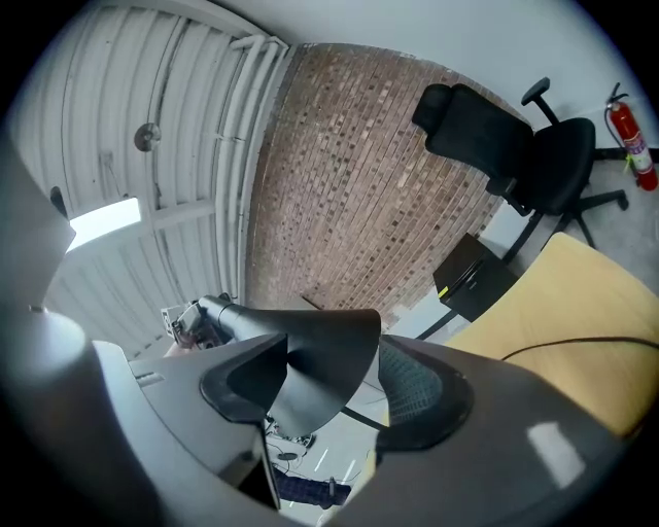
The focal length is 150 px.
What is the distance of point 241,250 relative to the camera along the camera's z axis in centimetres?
191.7

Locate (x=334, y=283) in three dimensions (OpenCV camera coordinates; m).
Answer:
(0.023, 0.255, 1.767)

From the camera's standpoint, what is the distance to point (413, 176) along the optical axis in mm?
972

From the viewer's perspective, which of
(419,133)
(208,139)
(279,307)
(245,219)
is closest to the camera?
(419,133)

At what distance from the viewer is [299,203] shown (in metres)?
1.554

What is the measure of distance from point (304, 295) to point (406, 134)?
209.9cm

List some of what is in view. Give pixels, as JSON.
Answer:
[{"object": "flared shade", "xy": [309, 371]}]

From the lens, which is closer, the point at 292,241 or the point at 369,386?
the point at 369,386

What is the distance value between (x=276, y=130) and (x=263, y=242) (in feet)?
4.707

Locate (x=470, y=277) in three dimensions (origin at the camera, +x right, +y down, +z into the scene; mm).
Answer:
(824, 96, 748)

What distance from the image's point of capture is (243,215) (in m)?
1.626

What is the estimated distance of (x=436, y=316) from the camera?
1.298 metres

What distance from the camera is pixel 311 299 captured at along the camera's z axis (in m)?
2.072

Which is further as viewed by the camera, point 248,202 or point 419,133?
point 248,202

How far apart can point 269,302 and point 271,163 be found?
7.476 ft

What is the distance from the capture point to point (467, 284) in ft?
2.429

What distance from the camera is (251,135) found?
44.70 inches

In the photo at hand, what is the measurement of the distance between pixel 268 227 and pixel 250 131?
1148 millimetres
